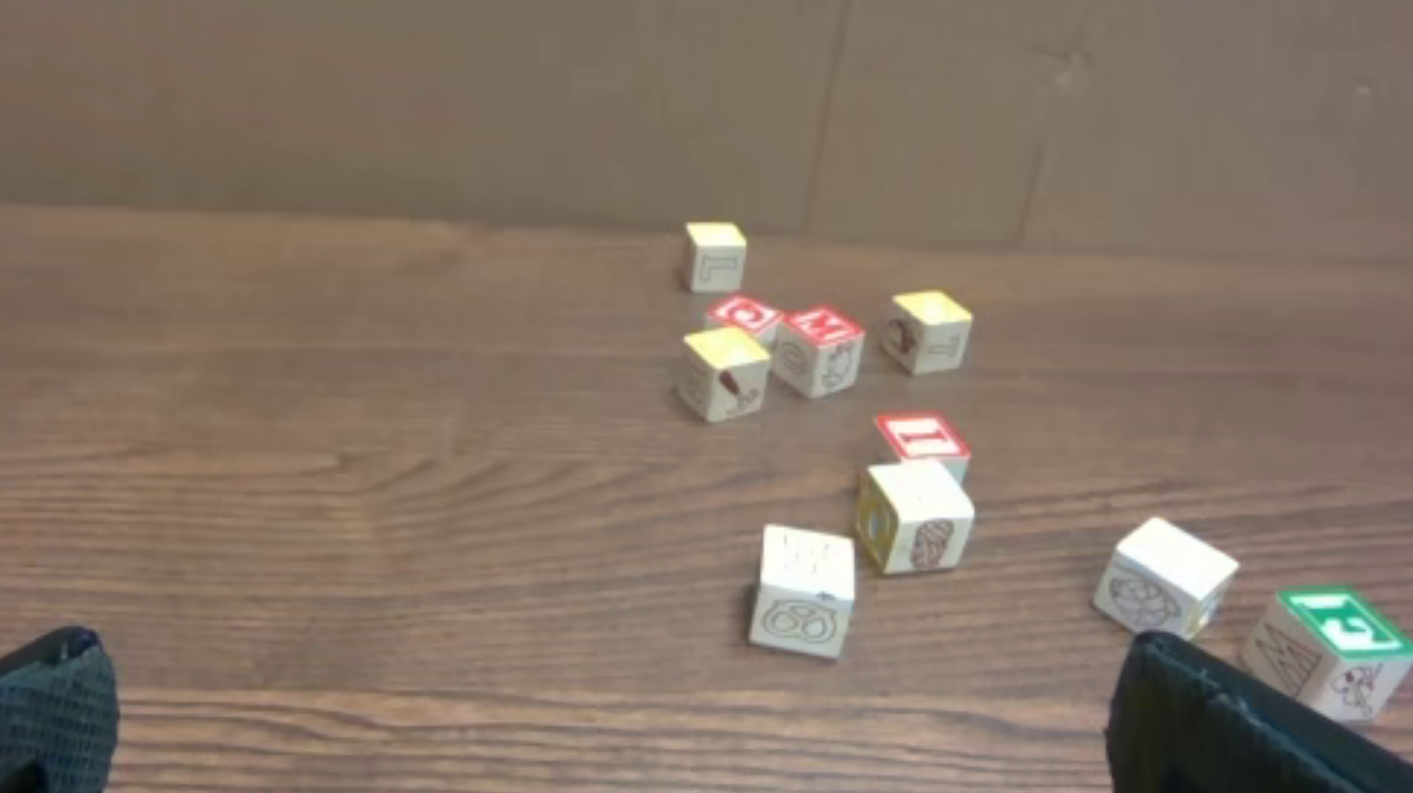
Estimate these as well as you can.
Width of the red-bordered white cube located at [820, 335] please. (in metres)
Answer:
0.04 m
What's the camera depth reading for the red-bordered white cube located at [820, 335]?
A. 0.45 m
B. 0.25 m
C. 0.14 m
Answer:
A. 0.45 m
